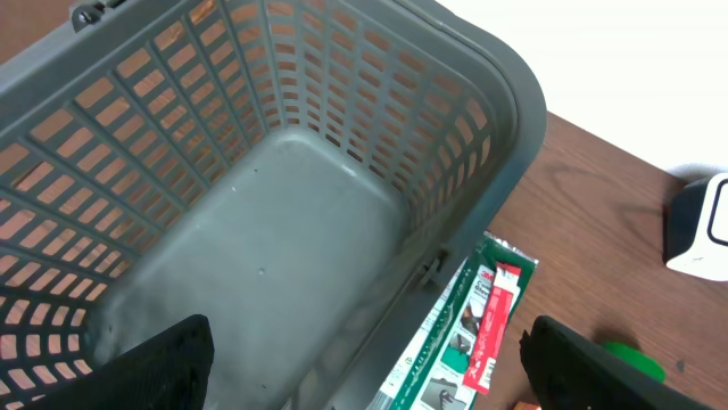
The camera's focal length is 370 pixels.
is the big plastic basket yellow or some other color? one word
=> Grey
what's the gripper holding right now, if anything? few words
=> Nothing, it's empty
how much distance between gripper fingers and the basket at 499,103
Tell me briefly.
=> Looks like 22.2 cm.
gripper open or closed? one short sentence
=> The gripper is open.
